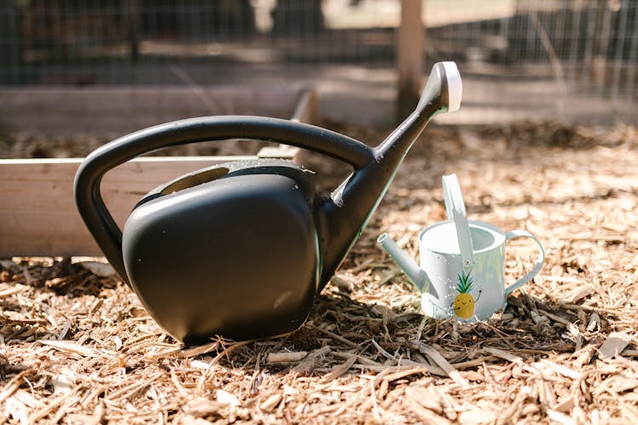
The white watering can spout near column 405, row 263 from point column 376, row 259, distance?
0.26 m
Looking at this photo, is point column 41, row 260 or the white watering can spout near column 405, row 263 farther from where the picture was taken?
point column 41, row 260
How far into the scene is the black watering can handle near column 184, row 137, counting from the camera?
1.34 m
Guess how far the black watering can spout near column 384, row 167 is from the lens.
1.42 m
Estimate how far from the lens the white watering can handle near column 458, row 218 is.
1.40 m
